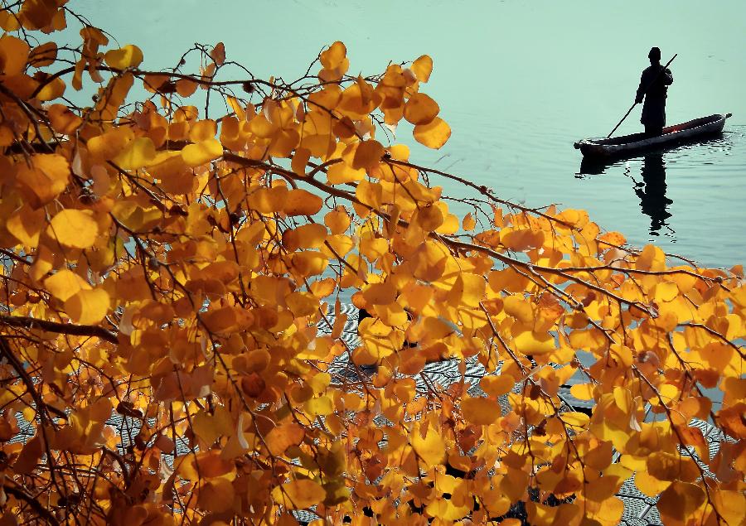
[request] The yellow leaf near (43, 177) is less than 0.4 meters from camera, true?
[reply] Nope
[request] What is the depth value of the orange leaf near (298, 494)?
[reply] 1.024 meters
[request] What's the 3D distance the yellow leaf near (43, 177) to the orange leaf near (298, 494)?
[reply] 0.388 meters
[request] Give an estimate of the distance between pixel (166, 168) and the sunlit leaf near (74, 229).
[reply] 0.114 meters
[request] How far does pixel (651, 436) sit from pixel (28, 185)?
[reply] 0.650 meters
